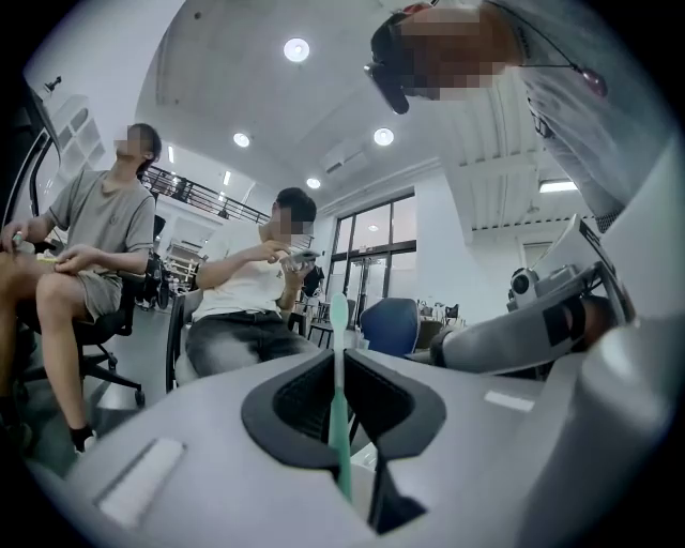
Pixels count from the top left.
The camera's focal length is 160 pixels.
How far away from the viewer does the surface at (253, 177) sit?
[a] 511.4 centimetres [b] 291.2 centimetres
[a]
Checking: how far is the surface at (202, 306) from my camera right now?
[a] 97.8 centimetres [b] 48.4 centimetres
[b]
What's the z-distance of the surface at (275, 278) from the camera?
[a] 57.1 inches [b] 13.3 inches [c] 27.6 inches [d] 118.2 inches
[c]
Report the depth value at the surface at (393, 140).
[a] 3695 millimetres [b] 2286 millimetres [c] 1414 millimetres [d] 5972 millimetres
[a]
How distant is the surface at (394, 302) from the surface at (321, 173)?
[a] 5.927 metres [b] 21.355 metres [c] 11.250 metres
[a]
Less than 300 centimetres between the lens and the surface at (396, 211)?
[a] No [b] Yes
[a]
